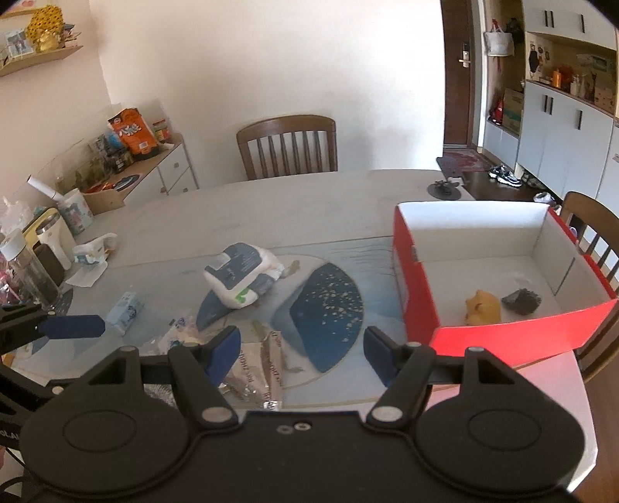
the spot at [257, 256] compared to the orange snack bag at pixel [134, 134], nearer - The spot at [257, 256].
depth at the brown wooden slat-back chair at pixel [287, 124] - 1.175 m.
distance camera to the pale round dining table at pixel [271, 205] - 0.632 m.
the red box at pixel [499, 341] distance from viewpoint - 0.229 m.
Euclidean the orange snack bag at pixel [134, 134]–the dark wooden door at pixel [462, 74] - 3.026 m.
